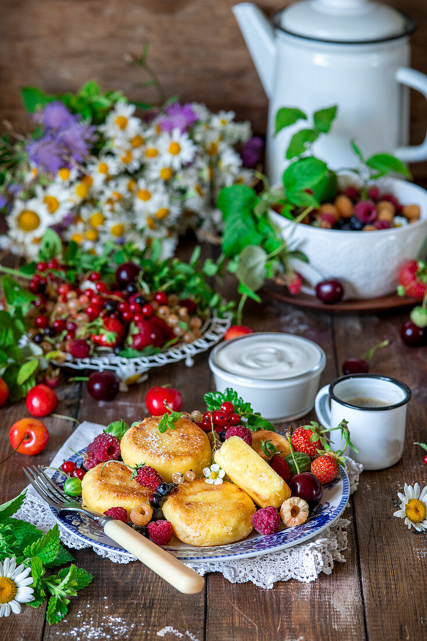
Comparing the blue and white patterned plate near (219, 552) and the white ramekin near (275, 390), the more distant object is the white ramekin.
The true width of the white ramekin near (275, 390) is 8.4 cm.
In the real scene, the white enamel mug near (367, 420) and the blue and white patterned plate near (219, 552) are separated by 15.9 cm, point to point.
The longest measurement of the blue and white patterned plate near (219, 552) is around 17.5 cm.
